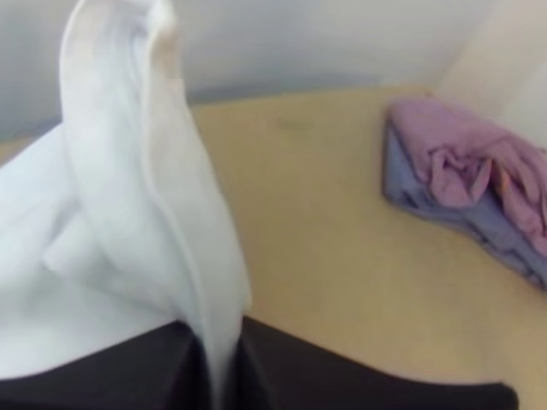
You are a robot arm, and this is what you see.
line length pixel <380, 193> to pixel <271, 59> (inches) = 7.5
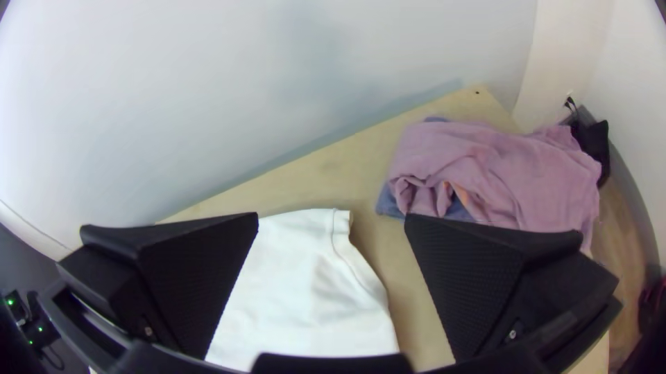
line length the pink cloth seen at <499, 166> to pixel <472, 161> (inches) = 1.2
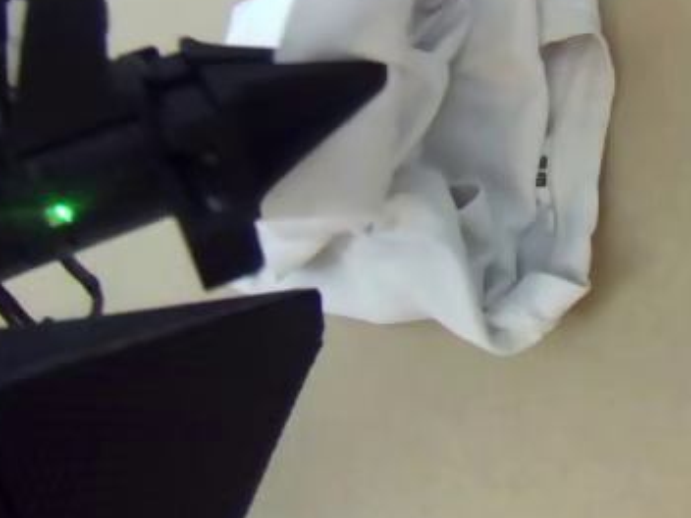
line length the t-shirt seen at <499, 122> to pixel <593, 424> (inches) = 6.8
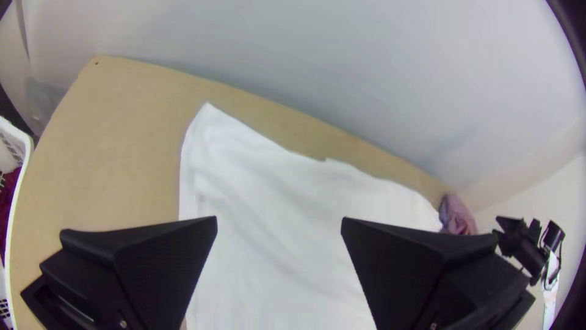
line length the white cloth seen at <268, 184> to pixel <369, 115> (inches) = 11.5
